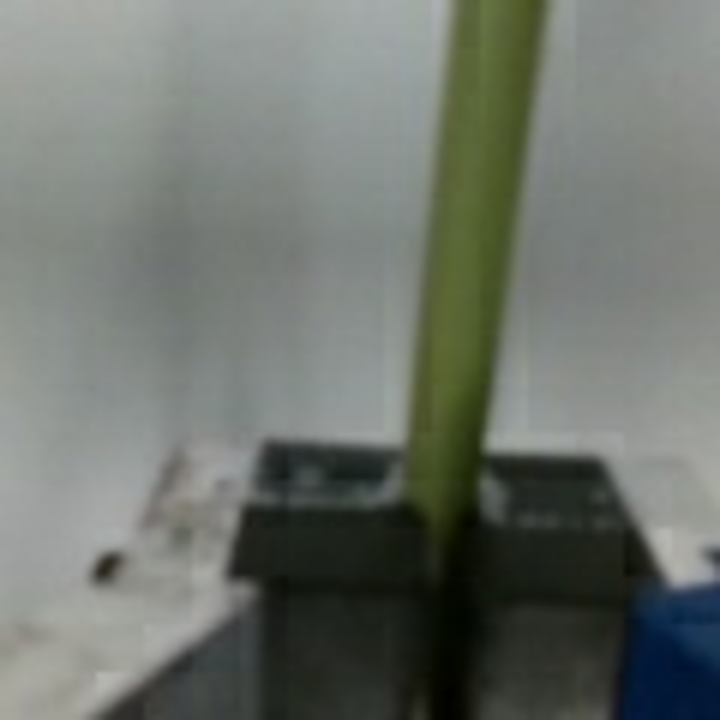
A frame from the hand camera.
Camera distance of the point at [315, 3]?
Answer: 13.3 cm
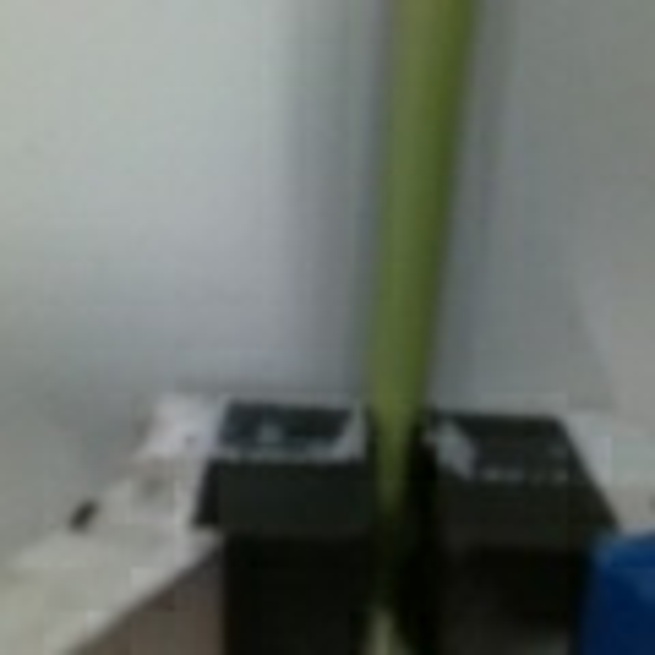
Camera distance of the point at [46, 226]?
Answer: 8.5 cm
